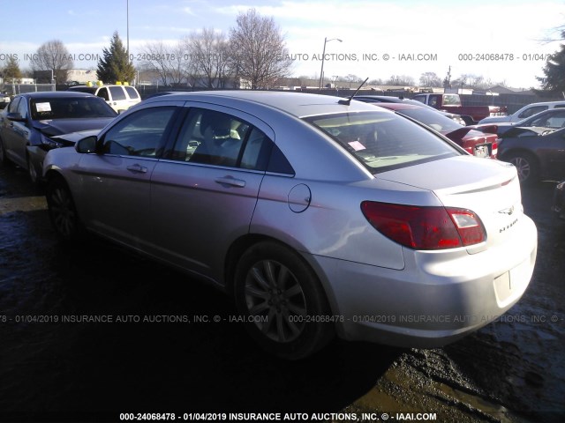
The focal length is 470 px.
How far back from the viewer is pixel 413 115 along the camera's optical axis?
24.5ft

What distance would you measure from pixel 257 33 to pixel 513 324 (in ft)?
129

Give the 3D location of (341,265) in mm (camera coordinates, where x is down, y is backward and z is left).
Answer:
(291, -2525, -315)

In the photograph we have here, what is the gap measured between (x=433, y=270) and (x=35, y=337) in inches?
105

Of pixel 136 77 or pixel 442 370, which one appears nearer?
pixel 442 370

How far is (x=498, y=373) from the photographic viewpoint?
9.46 feet

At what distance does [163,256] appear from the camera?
145 inches

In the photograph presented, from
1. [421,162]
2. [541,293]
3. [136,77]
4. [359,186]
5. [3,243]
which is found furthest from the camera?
[136,77]

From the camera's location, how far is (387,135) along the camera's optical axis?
3.35 metres

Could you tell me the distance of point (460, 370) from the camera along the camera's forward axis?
114 inches

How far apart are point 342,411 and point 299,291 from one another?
2.26ft

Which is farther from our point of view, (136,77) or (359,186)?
(136,77)

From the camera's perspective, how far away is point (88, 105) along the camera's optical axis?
345 inches

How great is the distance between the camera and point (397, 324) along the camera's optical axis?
2469mm

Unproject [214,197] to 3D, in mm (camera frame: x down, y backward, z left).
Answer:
(-91, -3145, 457)

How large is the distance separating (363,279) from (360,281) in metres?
0.02

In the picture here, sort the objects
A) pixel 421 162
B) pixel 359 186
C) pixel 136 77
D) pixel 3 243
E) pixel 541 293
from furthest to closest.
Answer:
pixel 136 77
pixel 3 243
pixel 541 293
pixel 421 162
pixel 359 186

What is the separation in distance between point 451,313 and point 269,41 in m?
39.3

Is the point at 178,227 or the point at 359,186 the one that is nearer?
the point at 359,186

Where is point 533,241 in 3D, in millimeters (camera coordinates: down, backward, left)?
(197, -3049, -1626)

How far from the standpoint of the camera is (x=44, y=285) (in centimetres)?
405

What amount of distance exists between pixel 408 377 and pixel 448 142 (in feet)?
6.19

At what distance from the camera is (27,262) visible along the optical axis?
4.57 m
